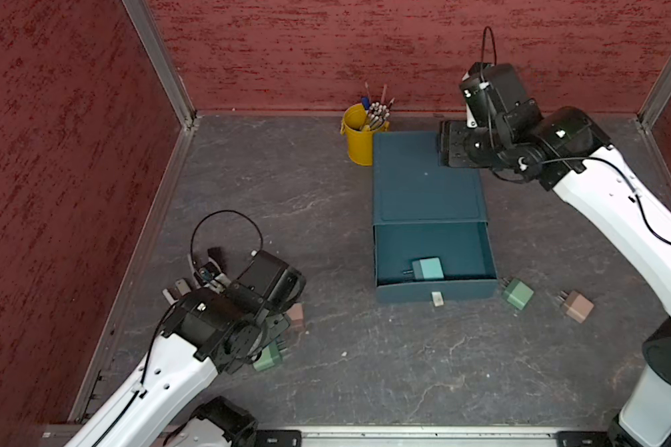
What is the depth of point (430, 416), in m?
0.80
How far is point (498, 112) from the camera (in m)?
0.56
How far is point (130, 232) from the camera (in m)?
1.03
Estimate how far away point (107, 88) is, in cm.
93.7
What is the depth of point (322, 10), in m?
1.04
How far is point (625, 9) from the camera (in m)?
1.04
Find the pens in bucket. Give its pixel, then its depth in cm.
(379, 112), 100.4 cm
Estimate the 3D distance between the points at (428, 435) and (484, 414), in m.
0.10
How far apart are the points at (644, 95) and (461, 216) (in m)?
0.74
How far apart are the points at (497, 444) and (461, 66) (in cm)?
78.4
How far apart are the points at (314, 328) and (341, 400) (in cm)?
13.6
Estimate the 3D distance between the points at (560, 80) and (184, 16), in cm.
88.5
